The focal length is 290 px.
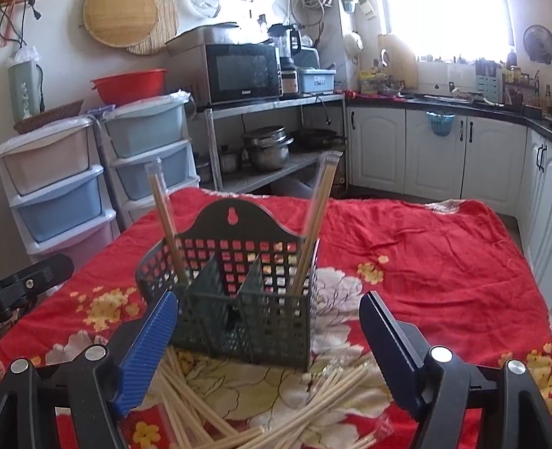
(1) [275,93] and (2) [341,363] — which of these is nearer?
(2) [341,363]

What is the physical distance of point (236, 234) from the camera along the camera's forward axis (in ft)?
0.987

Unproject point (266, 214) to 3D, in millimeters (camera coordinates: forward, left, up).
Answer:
(287, 9, 10)

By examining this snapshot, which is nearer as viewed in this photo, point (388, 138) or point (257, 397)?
point (257, 397)

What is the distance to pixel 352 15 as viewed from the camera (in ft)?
6.271

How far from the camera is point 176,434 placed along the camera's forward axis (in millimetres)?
205

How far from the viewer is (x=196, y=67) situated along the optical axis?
1.012 m

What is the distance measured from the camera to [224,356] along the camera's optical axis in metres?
0.293

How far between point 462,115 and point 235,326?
176.7 cm

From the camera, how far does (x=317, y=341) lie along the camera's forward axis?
31.2 centimetres

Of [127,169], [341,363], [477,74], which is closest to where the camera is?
[341,363]

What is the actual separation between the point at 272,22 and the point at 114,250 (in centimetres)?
184.7

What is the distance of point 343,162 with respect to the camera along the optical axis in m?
2.008

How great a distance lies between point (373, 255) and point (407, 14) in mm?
2403

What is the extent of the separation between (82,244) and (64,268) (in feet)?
2.648

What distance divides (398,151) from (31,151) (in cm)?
193.5

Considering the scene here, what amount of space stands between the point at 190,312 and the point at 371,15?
2565 millimetres

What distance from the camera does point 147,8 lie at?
968mm

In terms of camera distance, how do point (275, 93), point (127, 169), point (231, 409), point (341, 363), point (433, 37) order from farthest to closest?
point (433, 37) > point (275, 93) > point (127, 169) > point (341, 363) > point (231, 409)

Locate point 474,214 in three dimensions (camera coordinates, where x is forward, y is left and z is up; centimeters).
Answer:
(49.0, -40.5, 2.0)

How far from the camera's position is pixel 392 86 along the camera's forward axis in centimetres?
193.1

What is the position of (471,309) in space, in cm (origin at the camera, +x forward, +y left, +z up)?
(29.2, -24.5, -10.7)

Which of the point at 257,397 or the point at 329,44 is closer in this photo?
the point at 257,397
